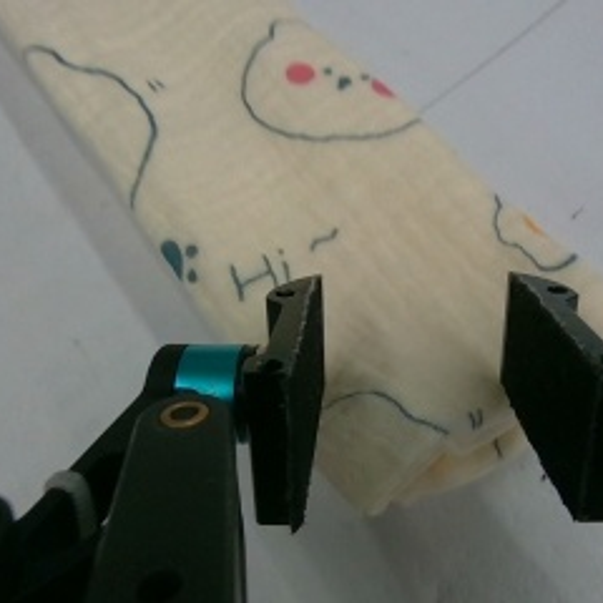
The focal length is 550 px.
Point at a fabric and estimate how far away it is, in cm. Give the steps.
Position in the image: (287, 179)
Opposite edges: (180, 279), (409, 107)
Size in the image = √((409 - 180)² + (279 - 107)²) = 286 px
Actual size ≈ 6.9 cm
Depth = focal length · actual size / size in the image = 550 · 6.9 / 286 = 13.3 cm
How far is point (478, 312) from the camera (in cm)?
11.1
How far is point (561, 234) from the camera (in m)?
0.14
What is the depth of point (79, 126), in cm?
14.3
